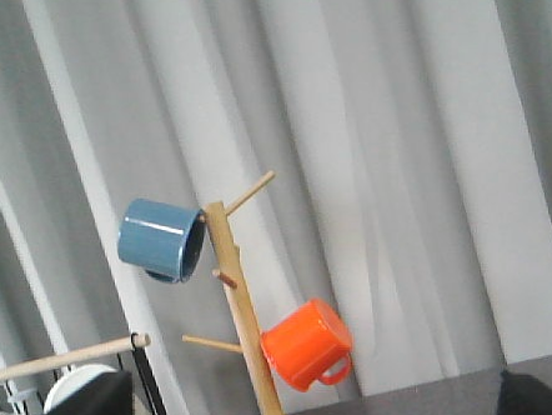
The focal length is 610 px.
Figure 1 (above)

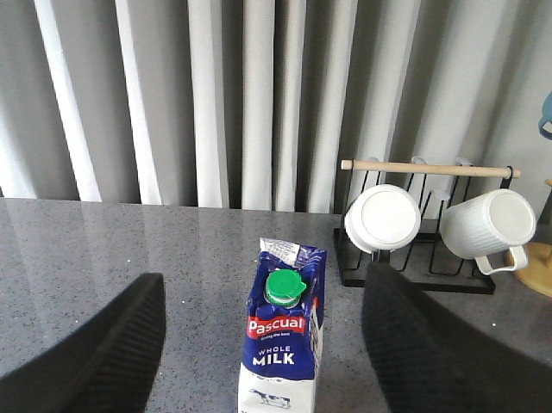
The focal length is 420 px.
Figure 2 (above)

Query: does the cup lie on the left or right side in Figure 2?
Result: right
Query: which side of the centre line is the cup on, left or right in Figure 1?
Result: left
